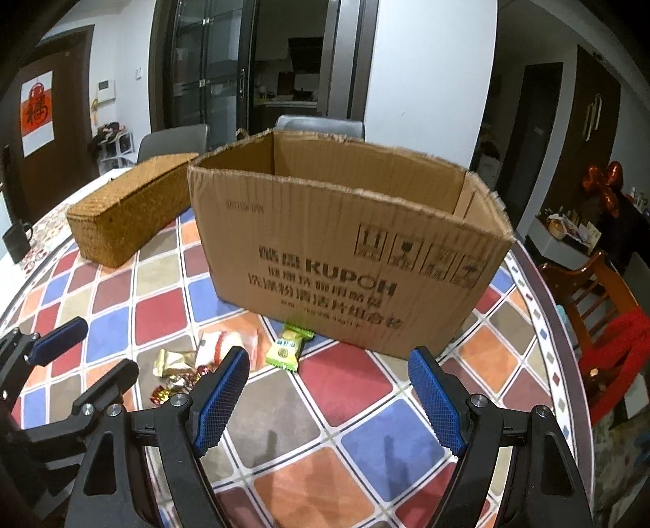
Could you check if the spot at (502,332) is closer to the camera than 6 inches? Reply YES or NO.
NO
So how far away from us is the spot at (301,111) in this picture, in inches?
108.9 inches
which of the spot at (488,146) and the spot at (471,411) does the camera see from farther away
The spot at (488,146)
please estimate depth for the spot at (289,364)
Give it in inches.
8.0 inches
